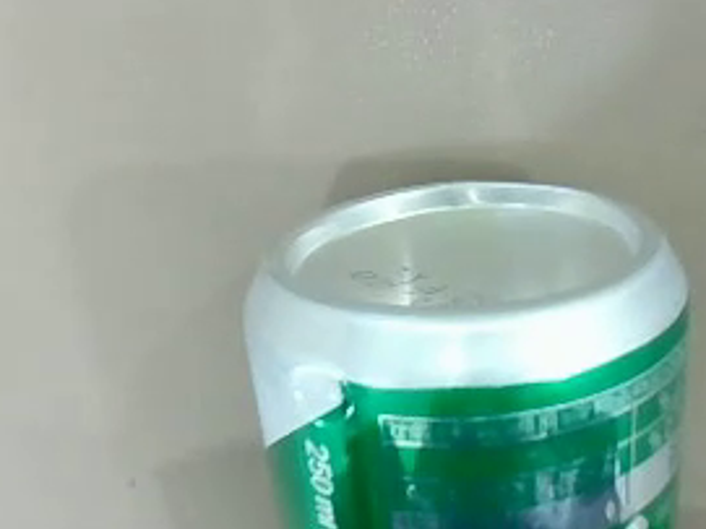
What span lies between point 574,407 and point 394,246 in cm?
3.0

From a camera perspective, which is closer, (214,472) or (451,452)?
(451,452)

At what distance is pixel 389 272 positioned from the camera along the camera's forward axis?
10.8 cm

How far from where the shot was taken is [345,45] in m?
0.137

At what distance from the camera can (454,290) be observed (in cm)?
10.3

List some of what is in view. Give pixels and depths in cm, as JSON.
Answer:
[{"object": "green can", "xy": [470, 428], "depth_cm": 9.8}]

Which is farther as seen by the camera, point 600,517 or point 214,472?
point 214,472

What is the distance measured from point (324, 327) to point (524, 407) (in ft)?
0.076

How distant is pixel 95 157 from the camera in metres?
0.153

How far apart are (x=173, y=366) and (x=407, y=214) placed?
0.058 m

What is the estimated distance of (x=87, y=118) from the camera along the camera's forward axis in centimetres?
15.1

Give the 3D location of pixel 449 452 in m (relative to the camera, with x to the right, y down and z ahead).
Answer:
(0.010, 0.020, 0.099)

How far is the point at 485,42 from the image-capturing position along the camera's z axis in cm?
13.2

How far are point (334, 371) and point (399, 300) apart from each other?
11mm

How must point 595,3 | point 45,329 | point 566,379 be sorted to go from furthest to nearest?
point 45,329
point 595,3
point 566,379

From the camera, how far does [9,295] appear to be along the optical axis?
0.168m

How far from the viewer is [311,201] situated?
0.147 metres

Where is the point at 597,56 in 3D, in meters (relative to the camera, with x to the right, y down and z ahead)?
(0.034, -0.030, 0.129)
